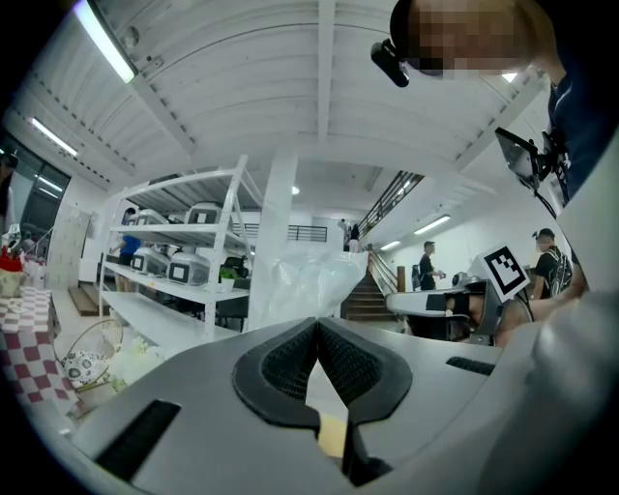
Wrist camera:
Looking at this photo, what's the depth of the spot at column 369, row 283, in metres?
4.122 m.
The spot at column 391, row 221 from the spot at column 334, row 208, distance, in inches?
141.6 in.
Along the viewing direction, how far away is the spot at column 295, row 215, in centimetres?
705.4 cm.
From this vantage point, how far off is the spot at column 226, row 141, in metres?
1.587 m.
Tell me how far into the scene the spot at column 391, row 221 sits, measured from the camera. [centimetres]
383.3 cm.
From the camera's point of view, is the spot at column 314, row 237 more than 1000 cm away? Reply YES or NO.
NO.
